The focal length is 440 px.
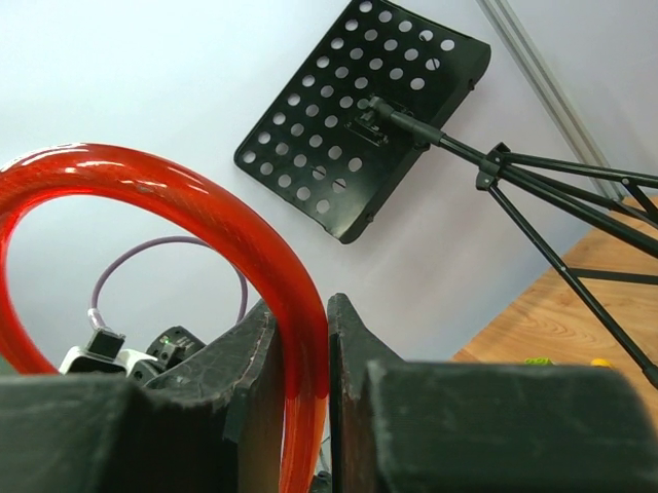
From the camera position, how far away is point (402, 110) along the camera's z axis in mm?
714

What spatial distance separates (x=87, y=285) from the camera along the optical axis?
0.731 metres

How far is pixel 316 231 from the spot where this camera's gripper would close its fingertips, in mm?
649

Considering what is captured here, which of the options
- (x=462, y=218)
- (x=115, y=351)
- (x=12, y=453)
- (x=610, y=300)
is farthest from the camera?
(x=462, y=218)

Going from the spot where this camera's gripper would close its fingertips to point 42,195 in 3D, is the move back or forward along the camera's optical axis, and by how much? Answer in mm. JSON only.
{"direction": "back", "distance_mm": 44}

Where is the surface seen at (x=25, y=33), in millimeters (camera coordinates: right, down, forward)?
(-483, -340, 690)

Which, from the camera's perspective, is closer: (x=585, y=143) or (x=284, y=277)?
(x=284, y=277)

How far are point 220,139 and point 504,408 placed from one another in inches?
30.81

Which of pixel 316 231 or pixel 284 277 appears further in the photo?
pixel 316 231

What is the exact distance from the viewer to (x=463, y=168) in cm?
83.6

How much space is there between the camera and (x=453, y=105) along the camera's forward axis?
71.4 cm

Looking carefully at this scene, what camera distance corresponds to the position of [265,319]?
0.365 feet

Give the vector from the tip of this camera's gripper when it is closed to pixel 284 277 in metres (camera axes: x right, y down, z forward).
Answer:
(-0.004, -0.010, -0.043)

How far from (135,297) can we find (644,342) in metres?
0.748

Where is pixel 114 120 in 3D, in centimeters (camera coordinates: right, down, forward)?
(-35.6, -20.9, 72.6)

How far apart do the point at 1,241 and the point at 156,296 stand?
26.62 inches

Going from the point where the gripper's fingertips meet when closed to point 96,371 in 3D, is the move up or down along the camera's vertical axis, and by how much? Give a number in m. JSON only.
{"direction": "down", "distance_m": 0.077}

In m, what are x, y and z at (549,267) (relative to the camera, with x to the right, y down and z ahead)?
(0.438, 0.042, 0.875)

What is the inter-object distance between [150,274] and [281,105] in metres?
0.370

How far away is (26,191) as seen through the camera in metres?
0.105

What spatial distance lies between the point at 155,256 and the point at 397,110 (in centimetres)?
47.2

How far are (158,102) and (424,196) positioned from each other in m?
0.496

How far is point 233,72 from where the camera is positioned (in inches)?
29.88

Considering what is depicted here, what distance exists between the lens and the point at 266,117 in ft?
2.536

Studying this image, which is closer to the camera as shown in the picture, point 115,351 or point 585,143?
point 115,351

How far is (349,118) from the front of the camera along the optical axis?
2.407 ft

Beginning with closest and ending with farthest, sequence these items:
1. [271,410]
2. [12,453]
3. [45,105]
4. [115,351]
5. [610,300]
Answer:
[12,453], [271,410], [115,351], [610,300], [45,105]
